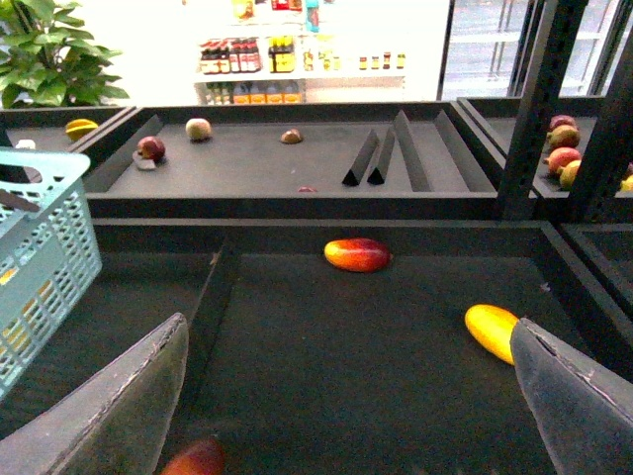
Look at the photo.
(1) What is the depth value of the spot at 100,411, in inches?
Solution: roughly 2.6 inches
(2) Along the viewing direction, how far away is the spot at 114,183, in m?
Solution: roughly 1.109 metres
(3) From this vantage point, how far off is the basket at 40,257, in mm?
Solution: roughly 458 millimetres
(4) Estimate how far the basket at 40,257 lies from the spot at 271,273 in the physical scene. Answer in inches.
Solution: roughly 15.2 inches
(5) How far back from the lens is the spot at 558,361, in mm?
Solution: roughly 82 millimetres
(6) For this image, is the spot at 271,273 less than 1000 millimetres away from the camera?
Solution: yes
